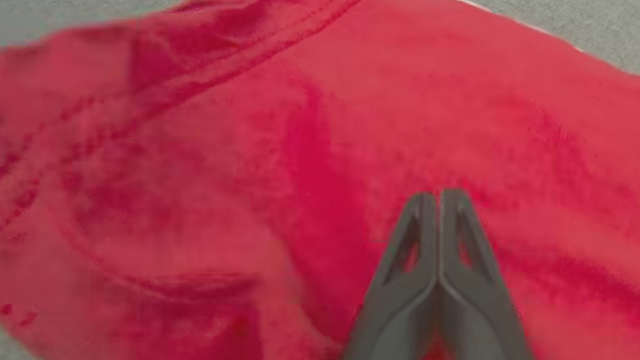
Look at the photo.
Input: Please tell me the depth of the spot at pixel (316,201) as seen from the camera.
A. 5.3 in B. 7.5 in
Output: A.
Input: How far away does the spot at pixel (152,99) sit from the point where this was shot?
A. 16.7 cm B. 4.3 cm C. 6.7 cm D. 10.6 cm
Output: A.
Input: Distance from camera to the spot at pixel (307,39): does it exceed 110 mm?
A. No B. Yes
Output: B.
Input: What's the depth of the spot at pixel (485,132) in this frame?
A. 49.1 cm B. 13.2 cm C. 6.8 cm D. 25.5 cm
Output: B.
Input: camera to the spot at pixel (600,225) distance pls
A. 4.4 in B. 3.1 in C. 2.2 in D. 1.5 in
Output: A.
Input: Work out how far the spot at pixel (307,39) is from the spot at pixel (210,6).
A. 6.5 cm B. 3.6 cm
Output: B.
